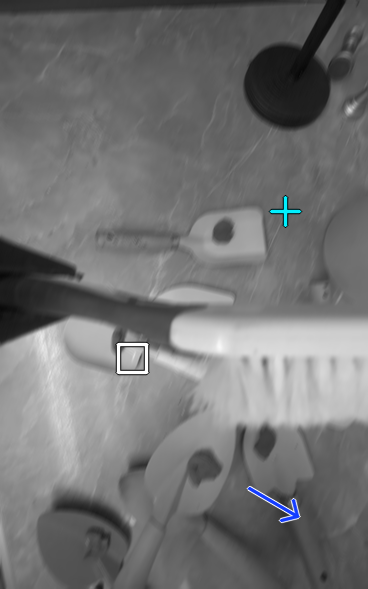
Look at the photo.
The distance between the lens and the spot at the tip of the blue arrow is 254 mm.
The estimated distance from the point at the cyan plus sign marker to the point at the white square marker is 270 mm.
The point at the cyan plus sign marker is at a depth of 299 mm.
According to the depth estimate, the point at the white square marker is 264 mm from the camera.
